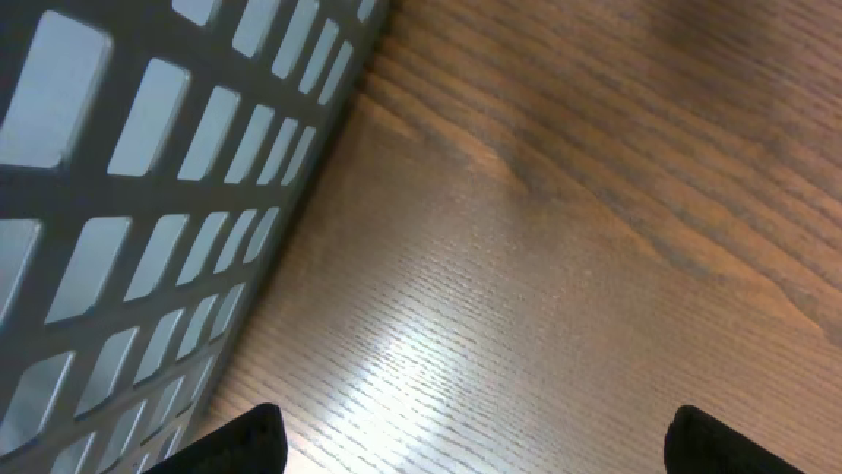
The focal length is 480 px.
What's the sideways correction so the jaws line up with the grey plastic basket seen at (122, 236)? -> left: 81 millimeters
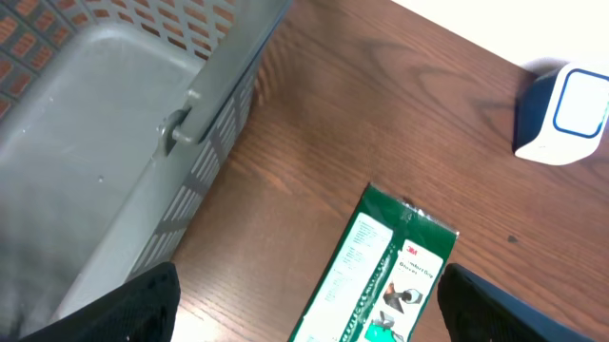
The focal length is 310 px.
What's the sideways correction so the jaws line up with the grey plastic basket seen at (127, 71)? -> left: 223 millimeters
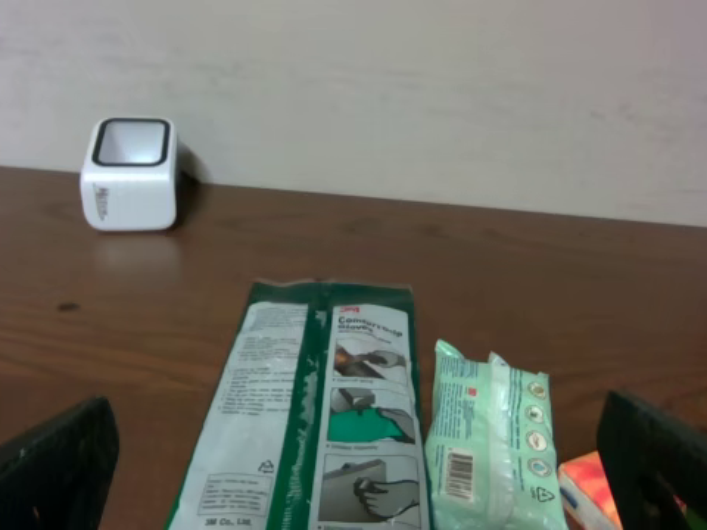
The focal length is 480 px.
What's the sideways correction so the jaws line up with the pale green packet? -> right: 81 millimeters
